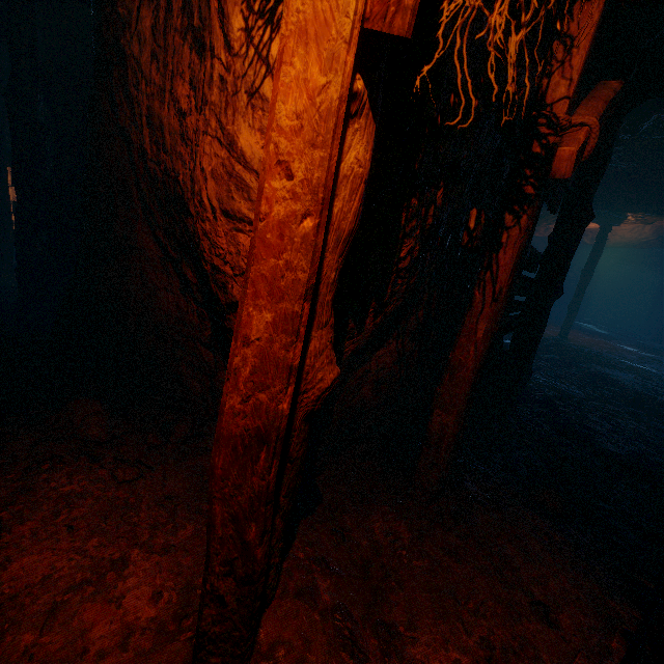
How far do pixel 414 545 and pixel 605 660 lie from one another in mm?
1136

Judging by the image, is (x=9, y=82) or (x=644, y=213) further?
(x=644, y=213)

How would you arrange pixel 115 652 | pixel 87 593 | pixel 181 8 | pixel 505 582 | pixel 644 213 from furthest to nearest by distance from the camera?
1. pixel 644 213
2. pixel 181 8
3. pixel 505 582
4. pixel 87 593
5. pixel 115 652

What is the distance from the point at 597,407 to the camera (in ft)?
19.8

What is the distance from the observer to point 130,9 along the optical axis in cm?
277

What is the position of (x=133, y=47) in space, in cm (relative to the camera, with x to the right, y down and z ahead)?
(-169, -242, 282)

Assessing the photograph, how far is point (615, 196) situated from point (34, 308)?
1291 cm

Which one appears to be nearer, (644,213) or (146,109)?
(146,109)

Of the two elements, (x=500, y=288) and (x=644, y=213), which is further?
(x=644, y=213)

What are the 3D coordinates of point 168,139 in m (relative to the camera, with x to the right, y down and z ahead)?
(-1.32, -1.56, 2.68)

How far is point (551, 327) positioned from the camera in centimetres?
1694

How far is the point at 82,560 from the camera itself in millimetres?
1867

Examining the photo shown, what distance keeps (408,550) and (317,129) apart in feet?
8.83

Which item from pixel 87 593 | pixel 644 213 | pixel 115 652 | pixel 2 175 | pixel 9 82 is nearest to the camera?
pixel 115 652

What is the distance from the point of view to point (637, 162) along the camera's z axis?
708cm

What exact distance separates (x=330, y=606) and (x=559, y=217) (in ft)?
15.7

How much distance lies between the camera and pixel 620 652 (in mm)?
1929

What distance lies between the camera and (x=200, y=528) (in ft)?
7.55

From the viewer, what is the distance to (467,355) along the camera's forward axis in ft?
8.39

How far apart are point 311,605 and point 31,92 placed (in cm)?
608

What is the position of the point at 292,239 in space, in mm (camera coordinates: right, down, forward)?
(-122, -284, 1016)

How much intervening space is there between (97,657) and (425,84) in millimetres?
3109

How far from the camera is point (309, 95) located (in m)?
0.92
